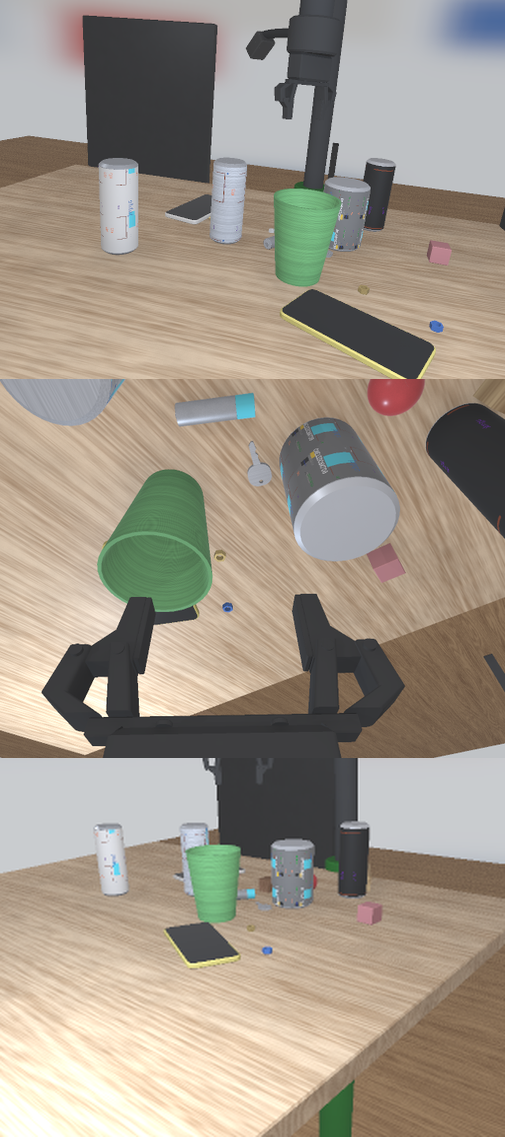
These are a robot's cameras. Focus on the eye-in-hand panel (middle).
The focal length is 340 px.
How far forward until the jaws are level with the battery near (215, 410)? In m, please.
Roughly 0.191 m

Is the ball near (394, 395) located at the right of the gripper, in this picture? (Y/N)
Y

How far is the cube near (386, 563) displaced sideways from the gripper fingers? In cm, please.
Right 18.0 cm

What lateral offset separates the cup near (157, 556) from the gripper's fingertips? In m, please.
Left 0.067 m

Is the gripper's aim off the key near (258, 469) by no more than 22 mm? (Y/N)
N

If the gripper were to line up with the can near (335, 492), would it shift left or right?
Right

